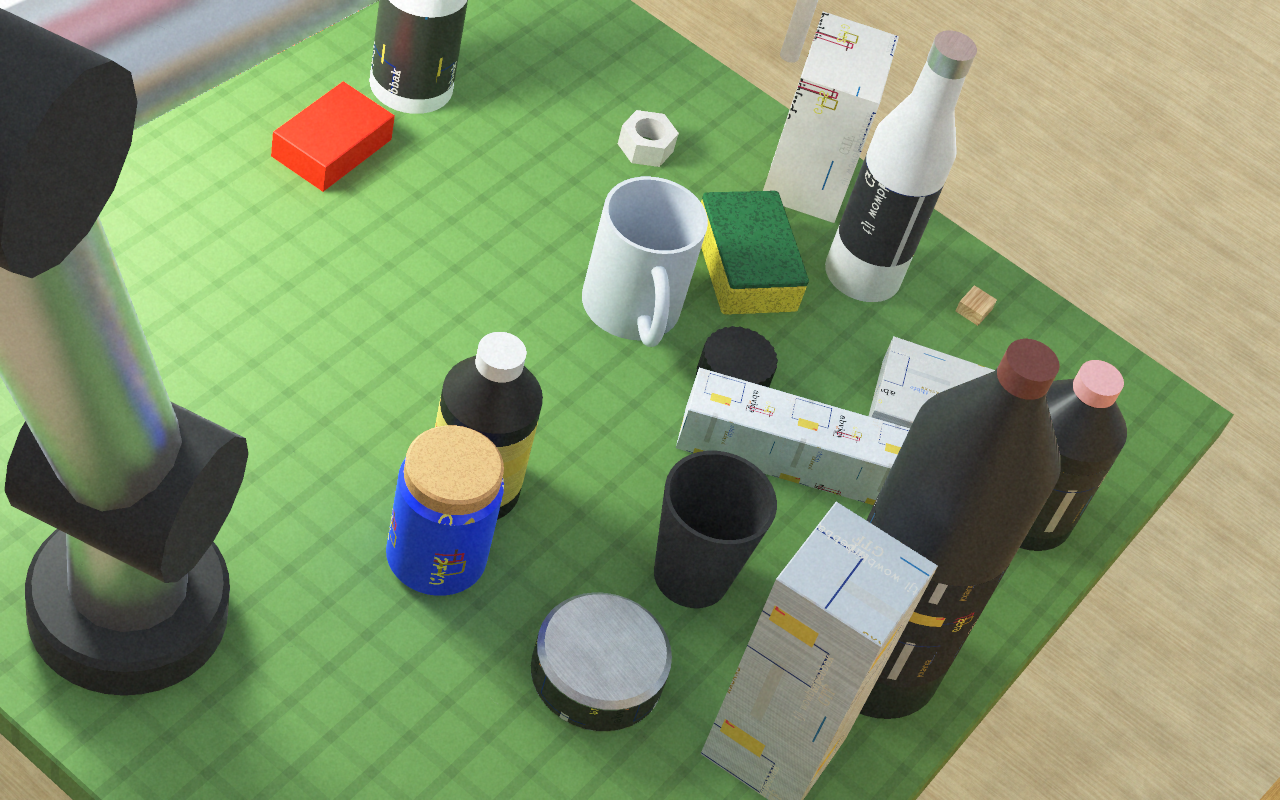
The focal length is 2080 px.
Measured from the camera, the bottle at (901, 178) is one hundred forty-seven centimetres away.
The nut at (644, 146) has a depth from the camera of one hundred sixty centimetres.
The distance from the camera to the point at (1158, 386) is one hundred fifty-seven centimetres.
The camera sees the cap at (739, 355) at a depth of one hundred forty-seven centimetres.
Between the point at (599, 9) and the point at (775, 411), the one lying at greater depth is the point at (599, 9).
